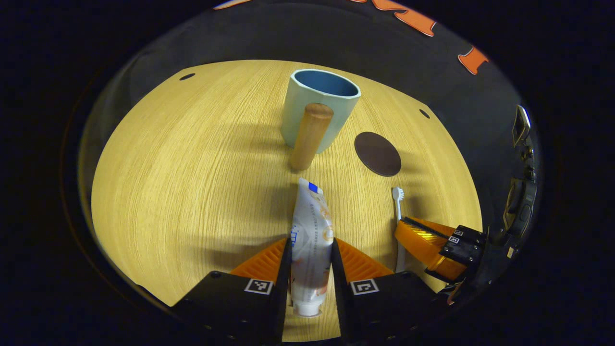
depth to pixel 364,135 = 24.4 cm
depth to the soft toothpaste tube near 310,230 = 13.0 cm
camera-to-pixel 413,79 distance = 38.7 cm
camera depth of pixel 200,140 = 17.7 cm
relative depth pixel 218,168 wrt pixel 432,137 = -16.7 cm
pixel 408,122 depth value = 32.6 cm
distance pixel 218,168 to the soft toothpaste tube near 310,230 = 13.4 cm
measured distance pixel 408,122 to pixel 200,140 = 46.5 cm
